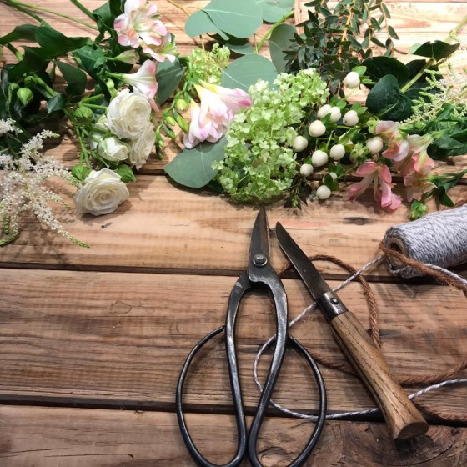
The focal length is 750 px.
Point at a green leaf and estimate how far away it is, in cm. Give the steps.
Pixel: (196, 164)
Endpoints: (172, 178), (226, 142)
Size in pixels = sqrt((226 - 172)**2 + (178 - 142)**2) = 65 px
Real size ~ 5.5 cm
Depth = focal length * real size / size in pixels = 750 * 5.5 / 65 = 63.5 cm
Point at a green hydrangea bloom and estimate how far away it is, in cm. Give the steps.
Pixel: (268, 137)
Endpoints: (235, 198), (303, 70)
Size in pixels = sqrt((303 - 235)**2 + (198 - 70)**2) = 145 px
Real size ~ 11.6 cm
Depth = focal length * real size / size in pixels = 750 * 11.6 / 145 = 60.0 cm
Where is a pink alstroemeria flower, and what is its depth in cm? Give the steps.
Pixel: (213, 112)
Endpoints: (186, 145), (233, 89)
Size in pixels = sqrt((233 - 186)**2 + (145 - 89)**2) = 73 px
Real size ~ 6.1 cm
Depth = focal length * real size / size in pixels = 750 * 6.1 / 73 = 62.7 cm
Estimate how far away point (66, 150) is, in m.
0.655
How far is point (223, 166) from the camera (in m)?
0.609
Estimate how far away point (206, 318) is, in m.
0.543
